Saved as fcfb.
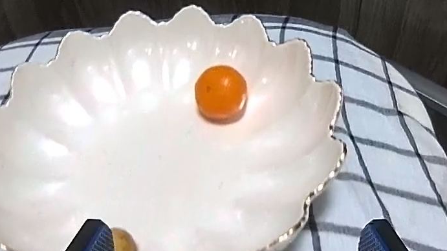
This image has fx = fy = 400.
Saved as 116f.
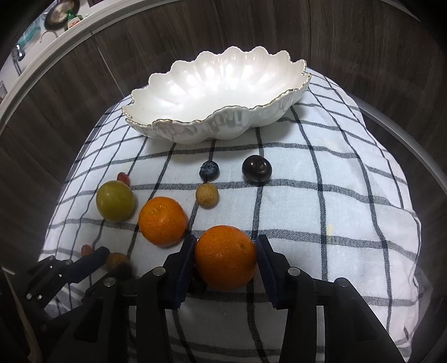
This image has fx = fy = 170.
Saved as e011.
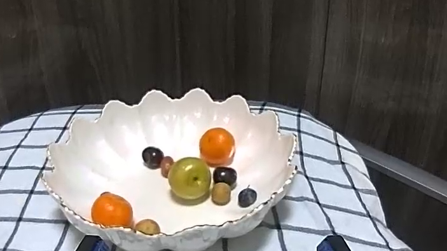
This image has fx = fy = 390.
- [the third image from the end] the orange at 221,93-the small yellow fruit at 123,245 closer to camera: the small yellow fruit
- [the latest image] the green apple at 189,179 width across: 47 mm
